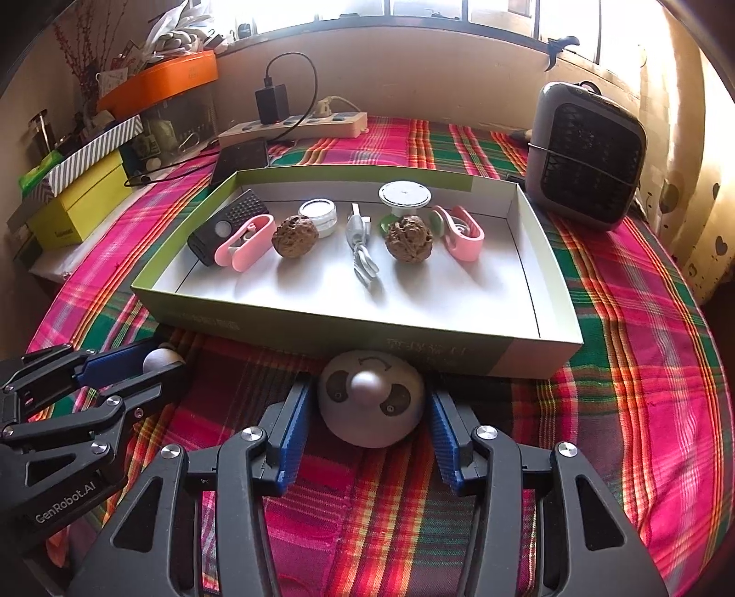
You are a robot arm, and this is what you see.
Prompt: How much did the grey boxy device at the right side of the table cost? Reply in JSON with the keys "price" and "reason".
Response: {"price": null, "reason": "The photo doesn't show what the device cost."}

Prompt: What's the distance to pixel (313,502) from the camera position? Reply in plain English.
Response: About 9.5 centimeters from the camera.

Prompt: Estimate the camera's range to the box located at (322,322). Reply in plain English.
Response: The box located at (322,322) sits about 11.1 centimeters away.

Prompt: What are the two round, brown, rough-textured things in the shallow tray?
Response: Probably pine cones or similar brown balls

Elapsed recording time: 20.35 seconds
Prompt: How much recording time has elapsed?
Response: The elapsed recording time is 20.35 seconds.

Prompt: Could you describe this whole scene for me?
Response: A table covered with a bright plaid cloth stands near a window, with a shallow open box of small items in the middle. Black and blue gripper arms reach in from the bottom, around a round pale object with a face-like pattern. Boxes are stacked on the left, a power strip sits at the back, and a grey device stands on the right.

